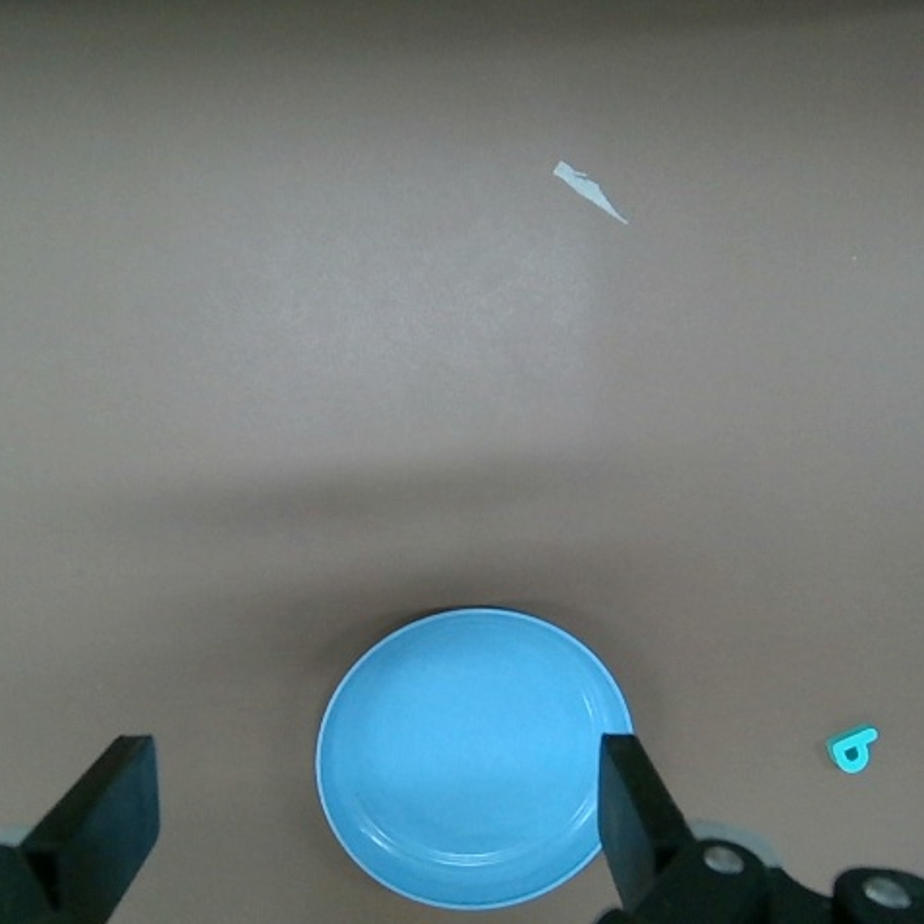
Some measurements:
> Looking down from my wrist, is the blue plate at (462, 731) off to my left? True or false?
false
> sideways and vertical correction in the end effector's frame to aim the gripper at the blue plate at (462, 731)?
Right 3.3 centimeters / down 13.3 centimeters.
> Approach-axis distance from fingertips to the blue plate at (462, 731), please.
30.4 centimeters.
